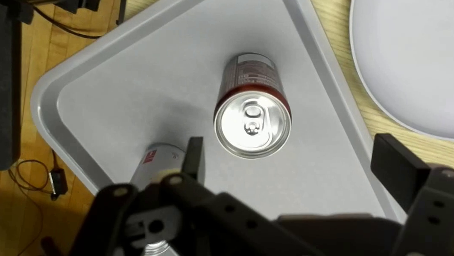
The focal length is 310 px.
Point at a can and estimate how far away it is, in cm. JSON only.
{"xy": [253, 112], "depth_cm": 21.6}
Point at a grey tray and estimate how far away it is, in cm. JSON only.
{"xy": [127, 96], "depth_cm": 32.9}
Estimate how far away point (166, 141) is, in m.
0.348
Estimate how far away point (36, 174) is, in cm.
129.7
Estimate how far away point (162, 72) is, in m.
0.316
